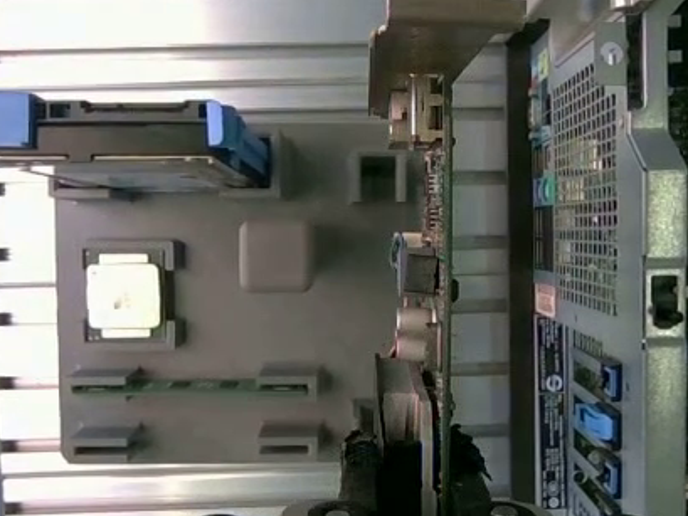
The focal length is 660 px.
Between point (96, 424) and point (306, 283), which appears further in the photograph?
point (96, 424)

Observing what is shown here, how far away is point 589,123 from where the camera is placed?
11.69 inches

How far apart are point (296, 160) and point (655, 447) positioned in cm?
25.4

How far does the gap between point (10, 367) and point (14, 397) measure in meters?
0.019

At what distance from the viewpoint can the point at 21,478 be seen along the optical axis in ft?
1.391

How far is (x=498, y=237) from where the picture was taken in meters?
0.408

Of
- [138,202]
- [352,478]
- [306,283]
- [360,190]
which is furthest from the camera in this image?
[138,202]

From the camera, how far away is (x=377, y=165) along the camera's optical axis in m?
0.372

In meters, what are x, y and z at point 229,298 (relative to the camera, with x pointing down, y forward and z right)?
(0.025, 0.408, -0.069)

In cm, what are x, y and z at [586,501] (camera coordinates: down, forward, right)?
(13.7, 36.3, 13.6)

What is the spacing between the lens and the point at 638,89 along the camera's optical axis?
10.03 inches

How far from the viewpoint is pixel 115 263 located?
1.295 ft

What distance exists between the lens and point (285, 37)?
0.407 meters

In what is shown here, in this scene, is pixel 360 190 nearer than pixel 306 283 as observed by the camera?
No

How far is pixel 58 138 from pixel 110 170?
0.034m

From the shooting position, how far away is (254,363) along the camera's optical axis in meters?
0.409

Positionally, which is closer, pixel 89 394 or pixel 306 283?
pixel 306 283

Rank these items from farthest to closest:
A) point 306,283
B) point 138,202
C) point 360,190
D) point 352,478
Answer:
point 138,202, point 360,190, point 306,283, point 352,478

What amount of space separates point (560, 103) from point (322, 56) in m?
0.150

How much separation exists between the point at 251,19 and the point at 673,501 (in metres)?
0.342

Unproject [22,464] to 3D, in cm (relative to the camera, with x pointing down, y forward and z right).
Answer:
(13.0, 42.3, -20.1)

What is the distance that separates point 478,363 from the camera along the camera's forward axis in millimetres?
411

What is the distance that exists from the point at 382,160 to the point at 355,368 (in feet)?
0.425
